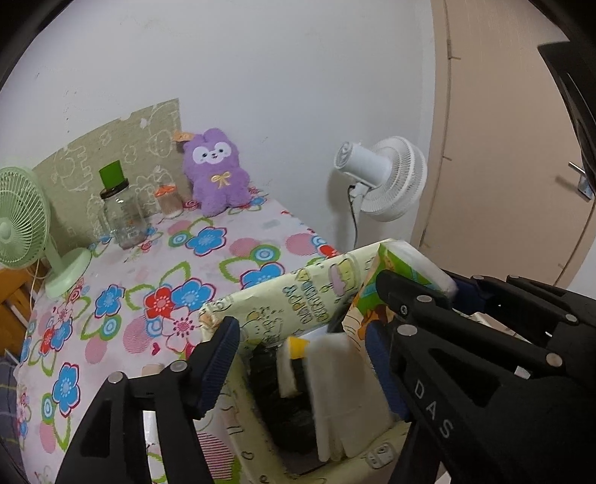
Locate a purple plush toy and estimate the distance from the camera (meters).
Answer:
(217, 170), 0.471 meters

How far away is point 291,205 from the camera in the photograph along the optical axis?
2.554 feet

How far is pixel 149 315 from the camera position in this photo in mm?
270

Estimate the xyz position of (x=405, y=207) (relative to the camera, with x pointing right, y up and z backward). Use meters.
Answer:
(0.306, 0.104, -0.613)

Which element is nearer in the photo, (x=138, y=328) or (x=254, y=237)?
(x=138, y=328)

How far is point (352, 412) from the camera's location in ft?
0.389

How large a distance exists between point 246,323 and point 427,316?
149 mm

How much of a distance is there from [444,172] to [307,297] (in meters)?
1.066

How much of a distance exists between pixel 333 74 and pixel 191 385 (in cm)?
80.6

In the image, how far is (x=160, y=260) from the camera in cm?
37.3

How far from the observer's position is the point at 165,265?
36.1 cm

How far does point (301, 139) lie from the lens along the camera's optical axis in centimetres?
67.2

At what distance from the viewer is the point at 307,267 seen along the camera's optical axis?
7.58 inches

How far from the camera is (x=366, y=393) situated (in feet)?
0.415

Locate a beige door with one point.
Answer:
(505,148)

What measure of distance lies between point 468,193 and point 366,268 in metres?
0.964

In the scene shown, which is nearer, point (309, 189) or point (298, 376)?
point (298, 376)

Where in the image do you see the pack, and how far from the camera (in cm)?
(407, 264), 11.4 cm

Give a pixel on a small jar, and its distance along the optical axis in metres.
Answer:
(167,200), 0.475 metres

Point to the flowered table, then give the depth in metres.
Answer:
(147, 268), 0.356 metres

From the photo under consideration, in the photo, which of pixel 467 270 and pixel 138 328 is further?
pixel 467 270

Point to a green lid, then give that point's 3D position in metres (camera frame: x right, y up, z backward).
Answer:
(112, 175), at (-0.366, 0.140, -0.338)

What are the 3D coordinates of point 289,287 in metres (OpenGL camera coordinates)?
(-0.007, -0.037, -0.186)
